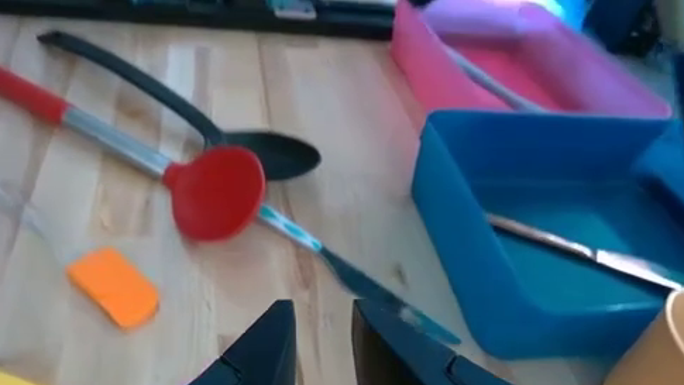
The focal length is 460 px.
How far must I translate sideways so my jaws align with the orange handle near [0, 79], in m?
Close to 0.264 m to the left.

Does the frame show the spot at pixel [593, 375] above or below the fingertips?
In the frame, the spot at pixel [593, 375] is below the fingertips.

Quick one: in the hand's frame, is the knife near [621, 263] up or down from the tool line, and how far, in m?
It's 0.082 m down in the gripper's frame.

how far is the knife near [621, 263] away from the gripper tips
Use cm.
approx 34.7 cm

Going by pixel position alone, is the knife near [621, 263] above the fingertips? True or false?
True.

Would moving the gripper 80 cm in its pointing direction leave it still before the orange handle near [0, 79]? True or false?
false

